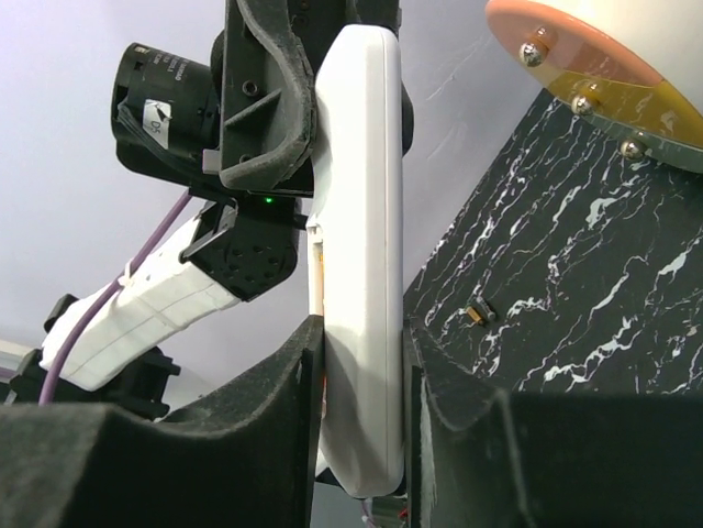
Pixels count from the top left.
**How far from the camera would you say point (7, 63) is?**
0.615m

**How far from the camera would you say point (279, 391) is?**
0.086m

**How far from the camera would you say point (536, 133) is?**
0.683m

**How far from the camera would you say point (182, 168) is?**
0.288m

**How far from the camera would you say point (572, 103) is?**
0.414m

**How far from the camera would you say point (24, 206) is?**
0.692m

